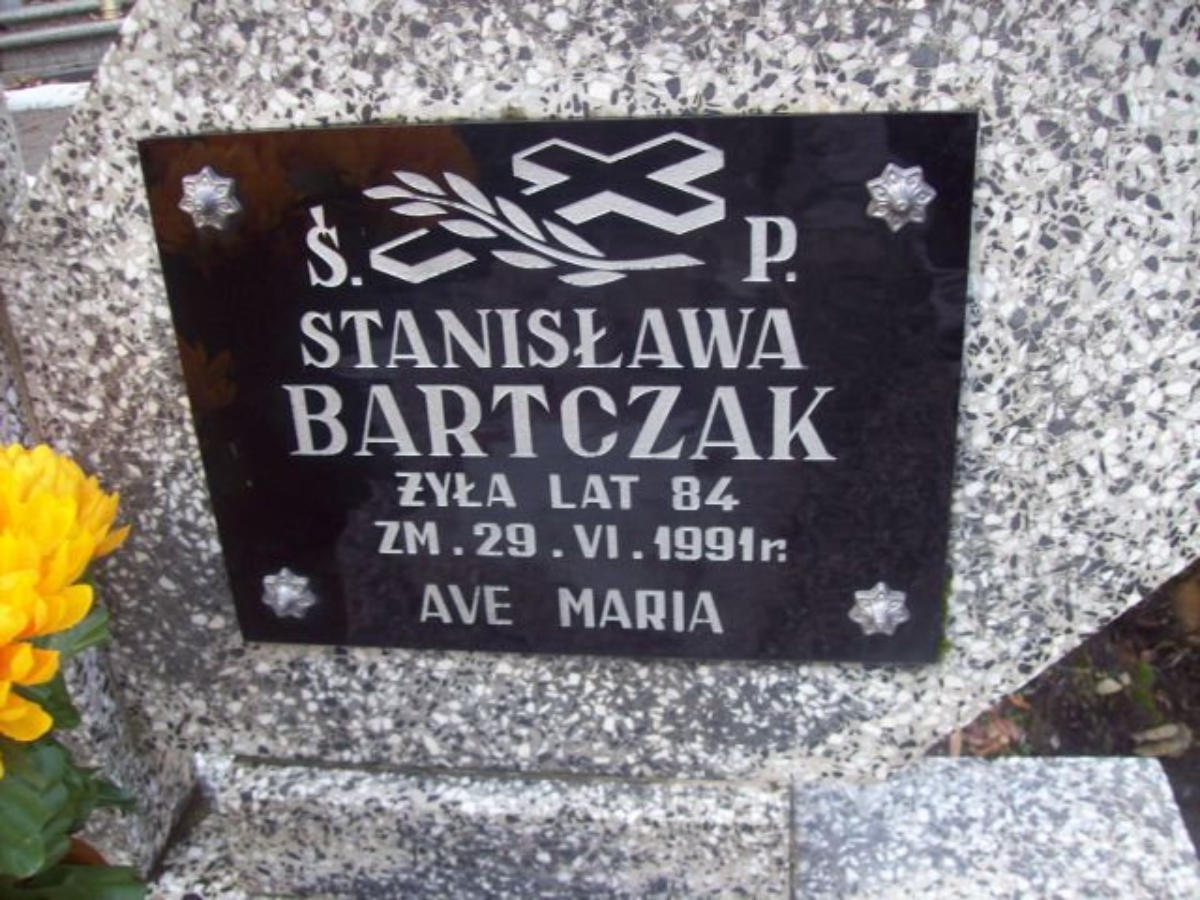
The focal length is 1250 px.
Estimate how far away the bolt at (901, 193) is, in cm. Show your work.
Opposite edges: (868, 194), (936, 194)
Real span ≈ 3.1 cm
Apparent span = 936 - 868 = 68 px
Distance from the camera = focal length · real span / apparent span = 1250 · 3.1 / 68 = 57.0 cm
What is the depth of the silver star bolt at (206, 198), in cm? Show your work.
Opposite edges: (209, 166), (209, 230)
Real span ≈ 3.1 cm
Apparent span = 230 - 166 = 64 px
Distance from the camera = focal length · real span / apparent span = 1250 · 3.1 / 64 = 60.5 cm
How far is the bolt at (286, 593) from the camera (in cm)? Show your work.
Opposite edges: (261, 595), (317, 595)
Real span ≈ 3.2 cm
Apparent span = 317 - 261 = 56 px
Distance from the camera = focal length · real span / apparent span = 1250 · 3.2 / 56 = 71.4 cm
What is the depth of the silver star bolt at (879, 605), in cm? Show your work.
Opposite edges: (848, 613), (910, 613)
Real span ≈ 3.3 cm
Apparent span = 910 - 848 = 62 px
Distance from the camera = focal length · real span / apparent span = 1250 · 3.3 / 62 = 66.5 cm
